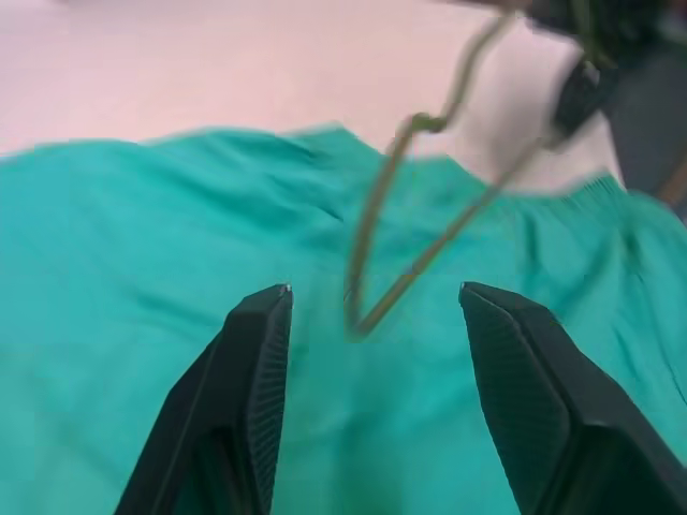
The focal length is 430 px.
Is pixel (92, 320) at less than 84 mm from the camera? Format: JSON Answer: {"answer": false}
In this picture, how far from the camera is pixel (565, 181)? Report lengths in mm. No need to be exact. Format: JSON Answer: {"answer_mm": 326}
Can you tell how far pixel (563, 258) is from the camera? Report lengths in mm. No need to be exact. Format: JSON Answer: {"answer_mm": 254}
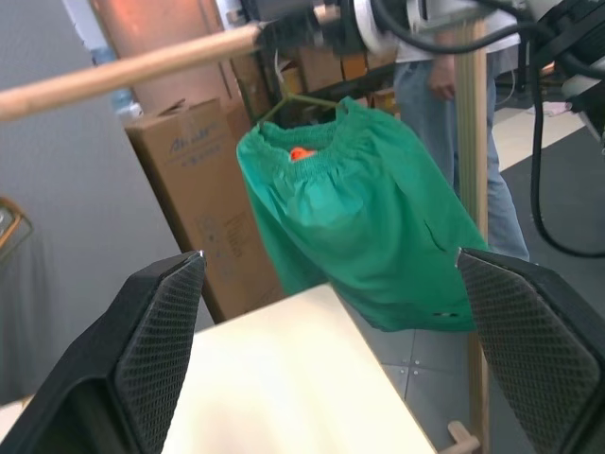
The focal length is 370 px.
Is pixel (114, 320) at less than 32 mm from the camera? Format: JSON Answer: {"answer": false}
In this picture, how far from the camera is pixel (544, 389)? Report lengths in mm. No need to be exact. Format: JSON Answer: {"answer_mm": 70}
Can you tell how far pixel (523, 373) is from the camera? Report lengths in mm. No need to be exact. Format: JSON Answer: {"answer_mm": 77}
